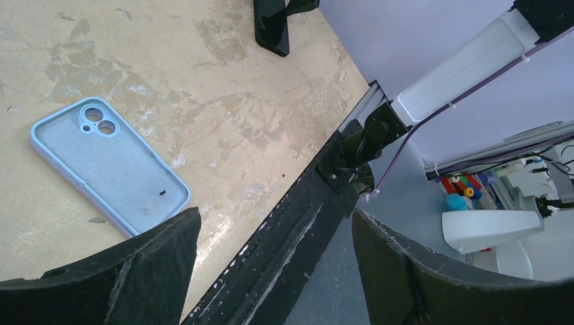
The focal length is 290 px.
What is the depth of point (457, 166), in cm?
77.2
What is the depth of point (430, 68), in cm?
70.3
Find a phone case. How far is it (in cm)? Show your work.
Position in the image: (86, 141)
Edge pixels: (82, 192), (138, 135)
Apparent size = √((138 - 82)² + (192 - 135)²) = 80 px
Physical size ≈ 7.9 cm
Depth = focal length × physical size / apparent size = 290 × 7.9 / 80 = 28.6 cm
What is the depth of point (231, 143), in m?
0.43
